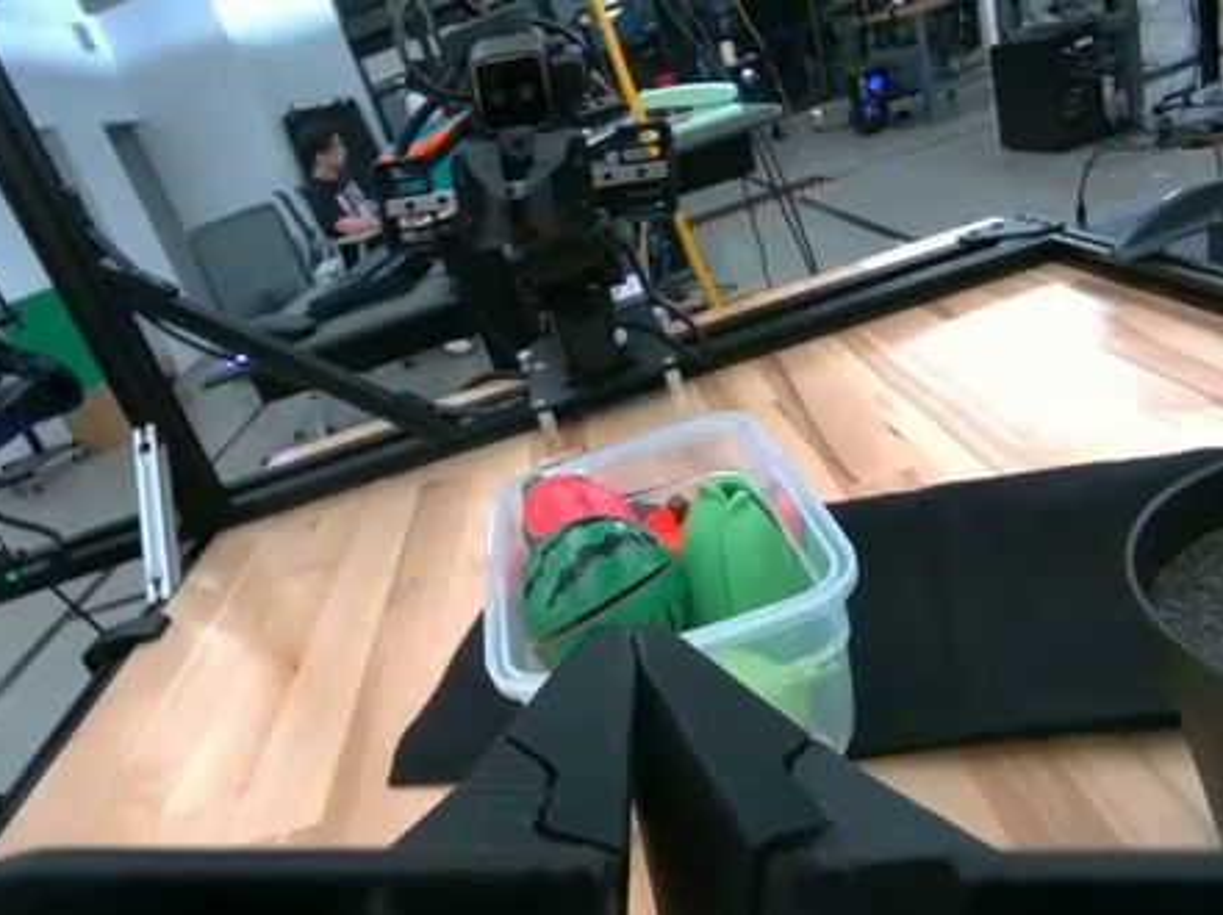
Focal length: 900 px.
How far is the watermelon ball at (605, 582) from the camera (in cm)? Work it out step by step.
True span ≈ 5.5 cm
Edge pixels: (524, 606), (673, 563)
Apparent span = √((673 − 524)² + (606 − 563)²) = 155 px
Distance from the camera = focal length × true span ÷ apparent span = 900 × 5.5 ÷ 155 = 31.9 cm
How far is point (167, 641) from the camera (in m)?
0.61
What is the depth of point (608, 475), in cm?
41.9
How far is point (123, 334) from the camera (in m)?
0.70
